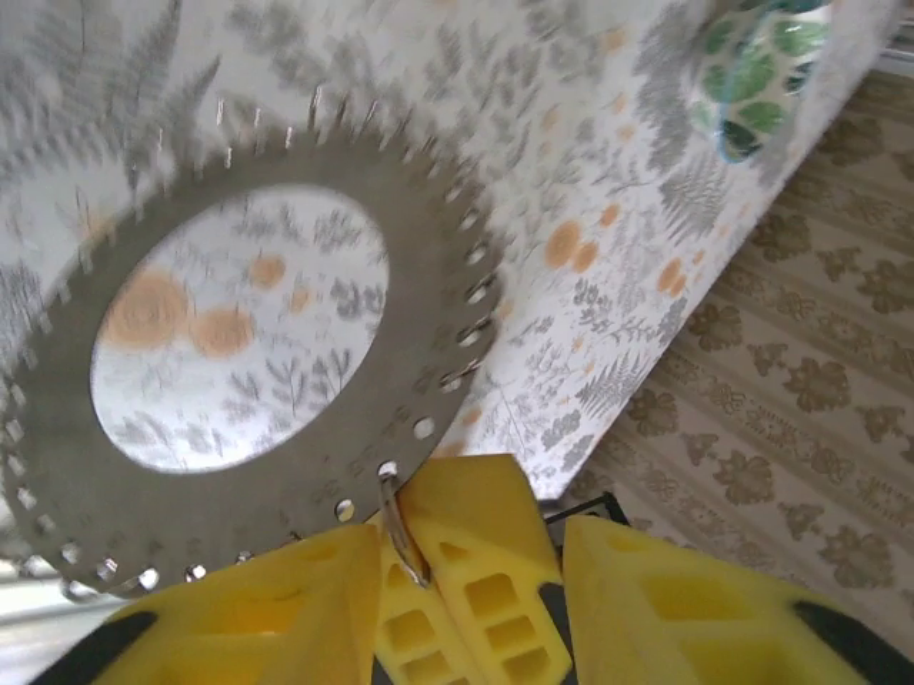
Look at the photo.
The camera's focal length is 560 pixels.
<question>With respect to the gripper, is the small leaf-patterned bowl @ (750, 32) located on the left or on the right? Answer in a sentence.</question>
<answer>Relative to the gripper, the small leaf-patterned bowl @ (750, 32) is on the right.</answer>
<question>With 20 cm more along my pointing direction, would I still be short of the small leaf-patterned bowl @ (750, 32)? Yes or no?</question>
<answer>yes</answer>
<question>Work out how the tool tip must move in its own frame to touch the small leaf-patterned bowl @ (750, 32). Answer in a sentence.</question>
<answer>Move 17.7 cm to the right, 9.7 cm up and 32.5 cm forward.</answer>
